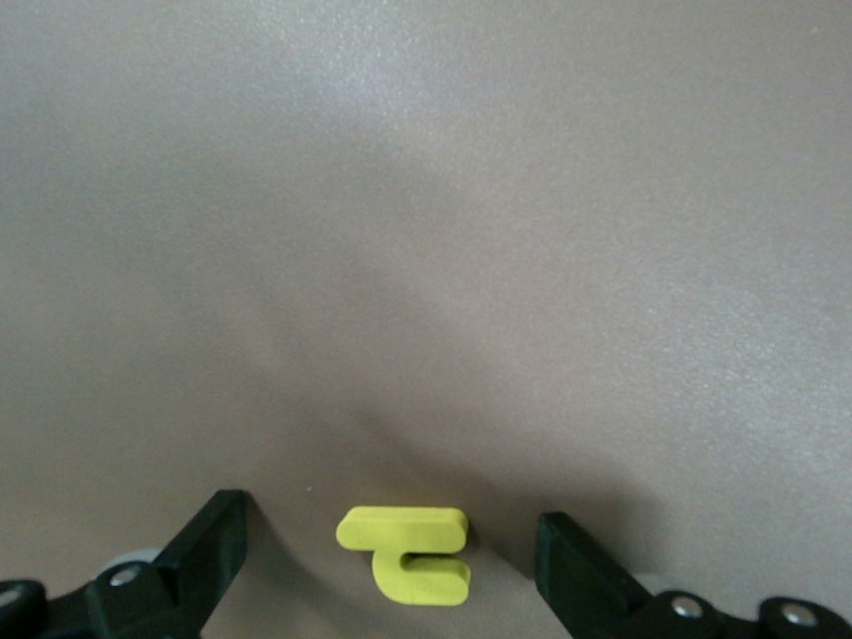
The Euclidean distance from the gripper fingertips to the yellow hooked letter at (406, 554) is 3.1 centimeters.
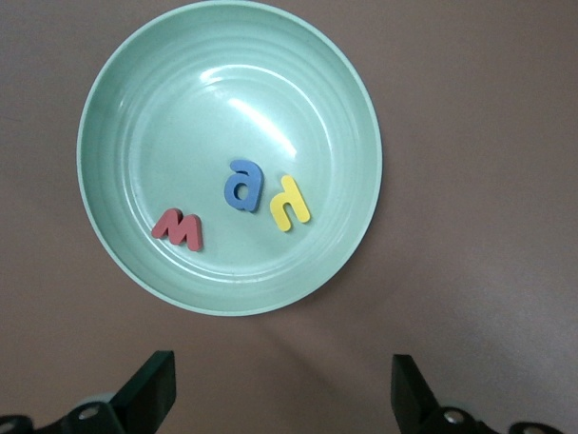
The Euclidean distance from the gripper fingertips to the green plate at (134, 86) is 21.1 centimeters.
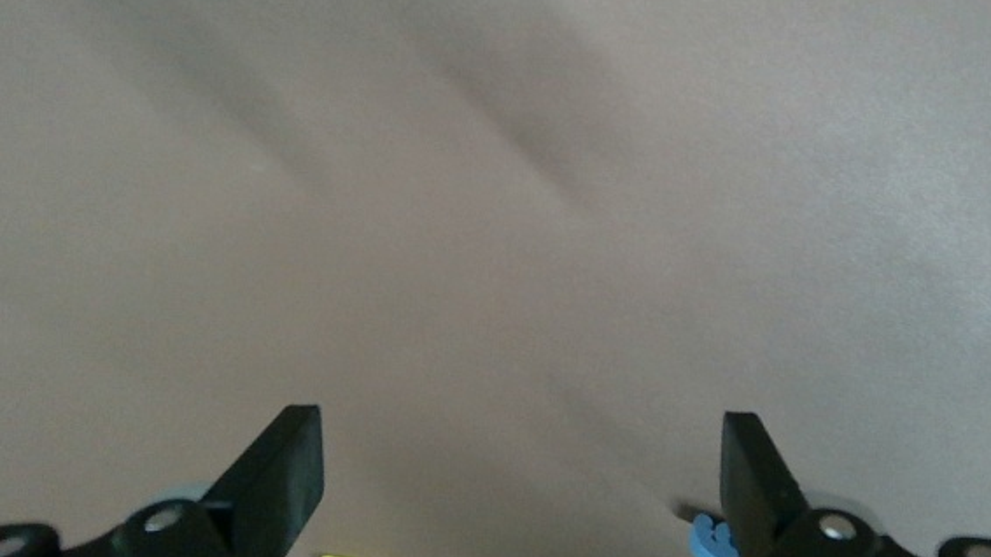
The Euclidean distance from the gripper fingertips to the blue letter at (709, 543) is 15.6 centimeters.
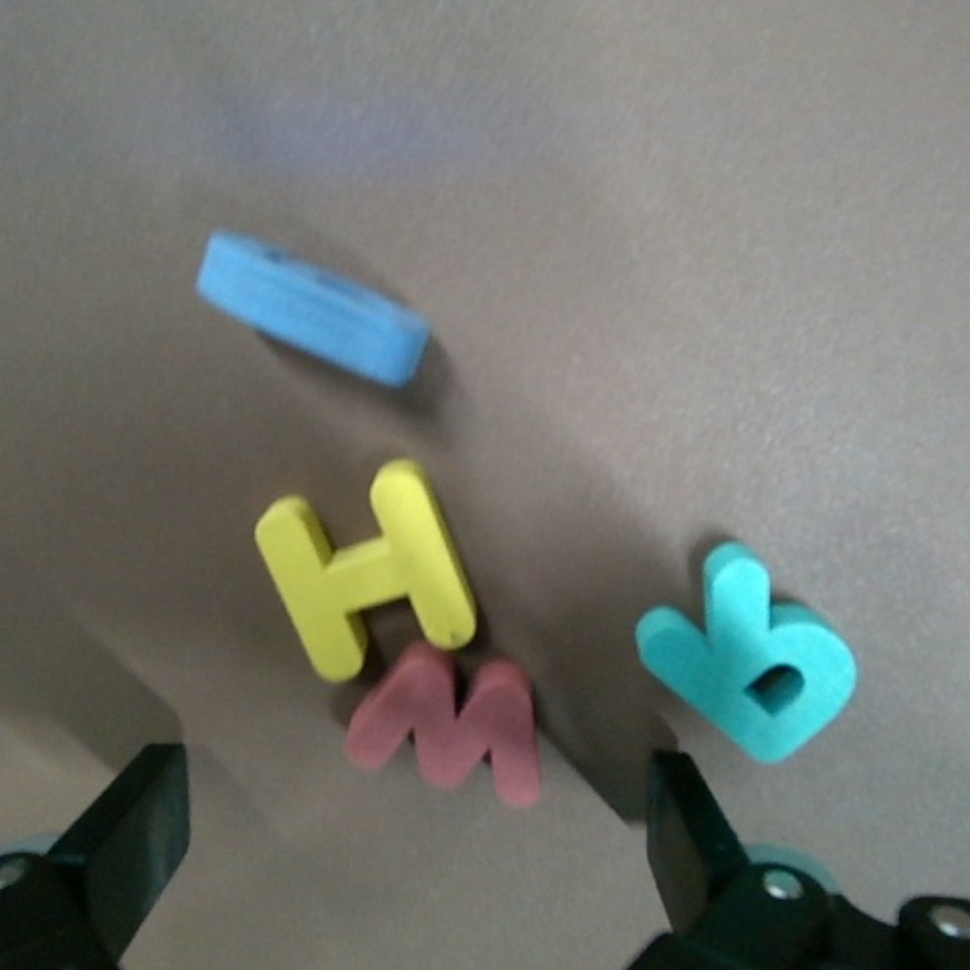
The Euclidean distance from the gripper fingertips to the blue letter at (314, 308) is 10.8 centimeters.
